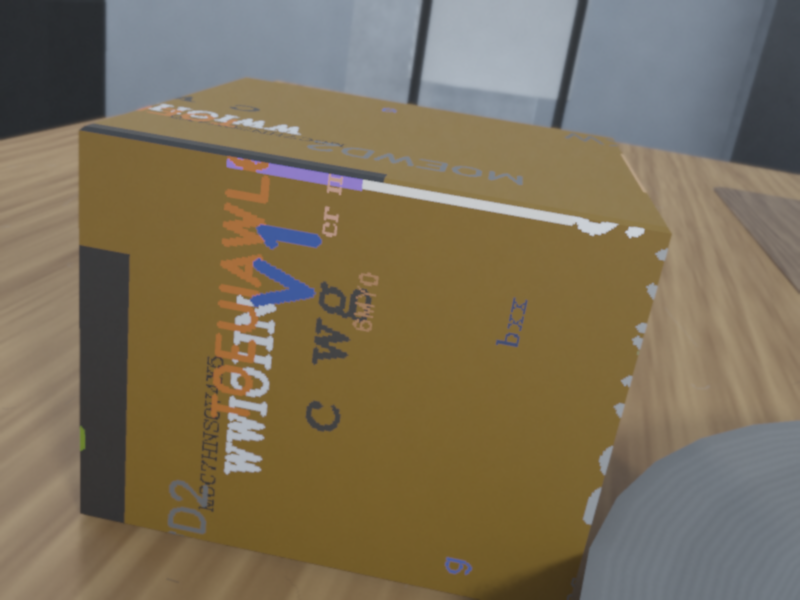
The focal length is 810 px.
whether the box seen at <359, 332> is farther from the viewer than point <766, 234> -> No
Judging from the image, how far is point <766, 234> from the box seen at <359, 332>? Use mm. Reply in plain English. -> approx 428 millimetres
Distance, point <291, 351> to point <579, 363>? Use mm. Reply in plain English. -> Around 54 millimetres, point to point.
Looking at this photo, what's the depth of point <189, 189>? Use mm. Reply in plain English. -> About 147 millimetres.
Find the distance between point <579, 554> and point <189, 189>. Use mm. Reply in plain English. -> Somewhere around 103 millimetres.
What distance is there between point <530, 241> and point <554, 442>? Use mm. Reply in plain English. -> I get 40 millimetres.
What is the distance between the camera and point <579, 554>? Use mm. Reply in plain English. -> Roughly 162 millimetres.
